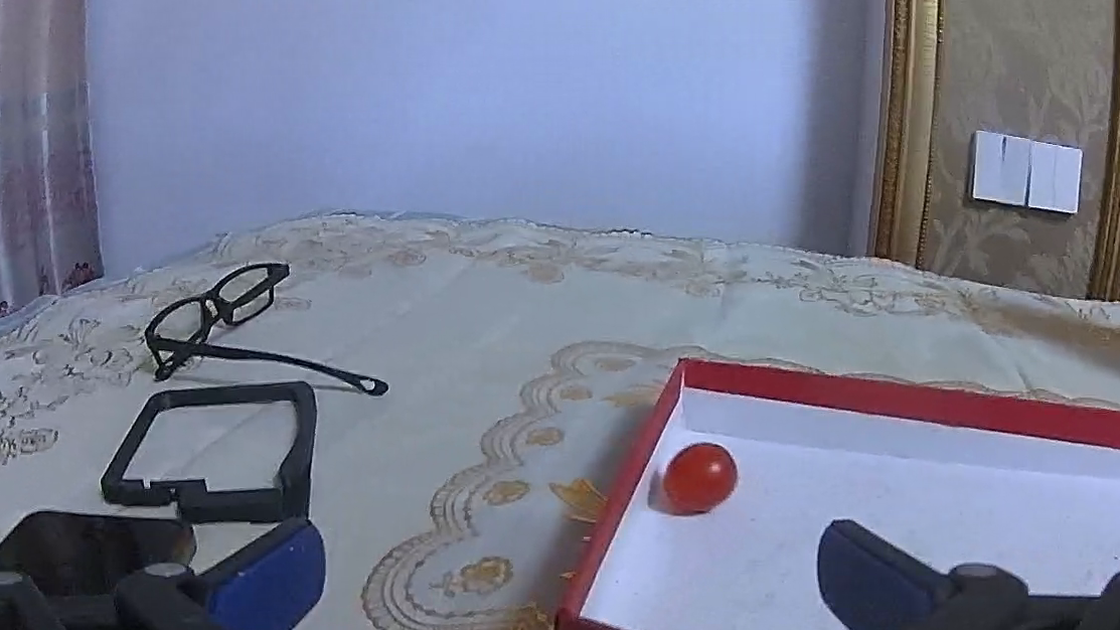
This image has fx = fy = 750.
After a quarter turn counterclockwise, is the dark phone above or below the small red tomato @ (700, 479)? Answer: below
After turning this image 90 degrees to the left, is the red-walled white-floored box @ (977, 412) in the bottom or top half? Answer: top
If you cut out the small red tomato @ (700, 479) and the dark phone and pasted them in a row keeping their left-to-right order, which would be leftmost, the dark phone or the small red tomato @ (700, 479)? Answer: the dark phone
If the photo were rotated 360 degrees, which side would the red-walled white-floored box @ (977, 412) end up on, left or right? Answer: right
